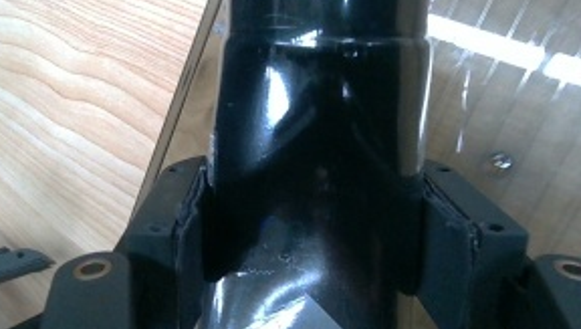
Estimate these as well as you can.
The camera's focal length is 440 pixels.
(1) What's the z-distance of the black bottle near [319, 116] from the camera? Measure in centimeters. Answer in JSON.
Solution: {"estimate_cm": 7.6}
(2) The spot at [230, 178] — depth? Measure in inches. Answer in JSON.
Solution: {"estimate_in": 3.2}
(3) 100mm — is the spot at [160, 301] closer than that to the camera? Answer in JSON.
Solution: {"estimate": true}
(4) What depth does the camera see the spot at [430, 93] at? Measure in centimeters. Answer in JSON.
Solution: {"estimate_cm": 15.8}
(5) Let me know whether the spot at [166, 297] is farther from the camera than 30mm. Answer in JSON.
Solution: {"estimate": true}
